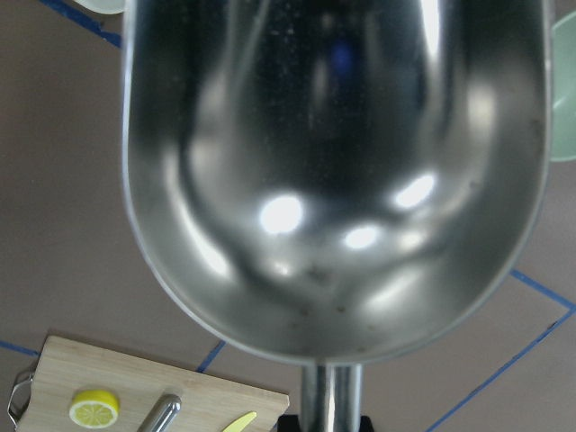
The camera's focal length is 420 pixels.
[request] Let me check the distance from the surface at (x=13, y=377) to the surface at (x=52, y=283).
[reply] about 6.8in
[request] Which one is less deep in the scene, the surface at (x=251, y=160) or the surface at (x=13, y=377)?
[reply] the surface at (x=251, y=160)
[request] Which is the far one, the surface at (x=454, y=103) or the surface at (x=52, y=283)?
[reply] the surface at (x=52, y=283)
